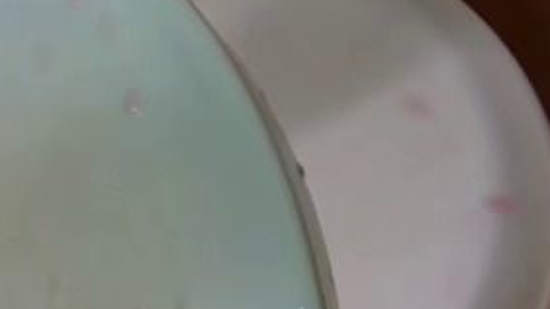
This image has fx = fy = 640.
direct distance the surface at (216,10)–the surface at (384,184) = 0.088 meters
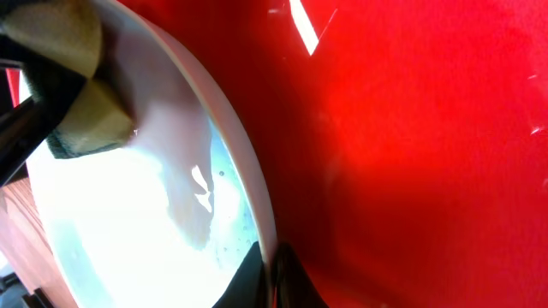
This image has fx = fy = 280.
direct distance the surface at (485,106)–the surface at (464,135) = 0.008 meters
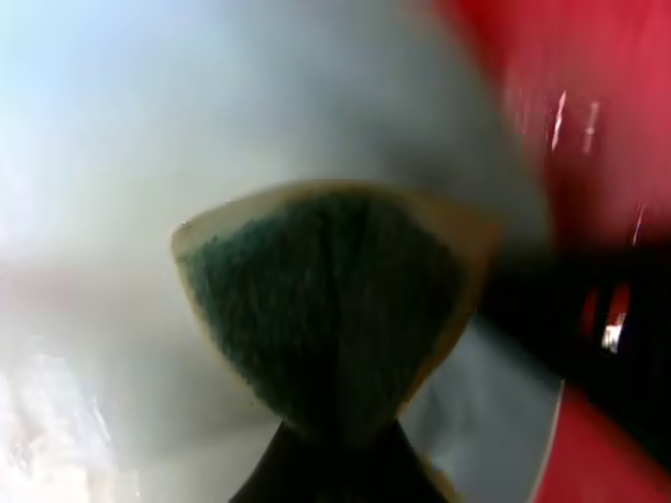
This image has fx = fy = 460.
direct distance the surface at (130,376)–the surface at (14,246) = 0.032 meters
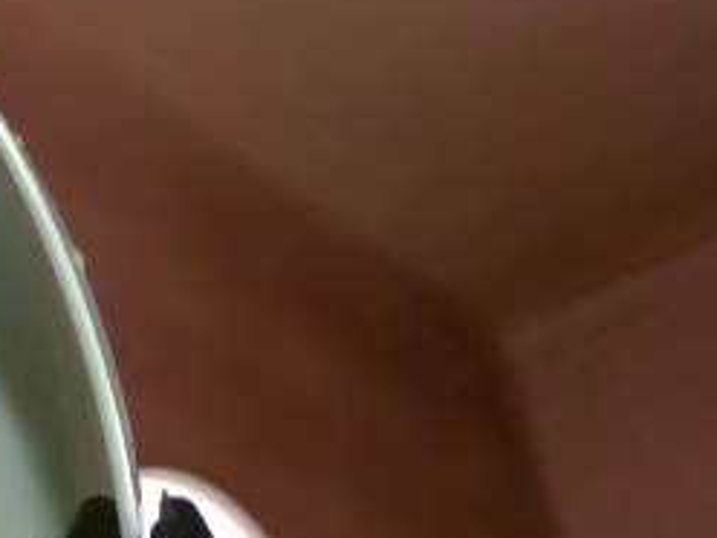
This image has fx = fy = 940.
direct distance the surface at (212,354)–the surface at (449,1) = 0.283 meters
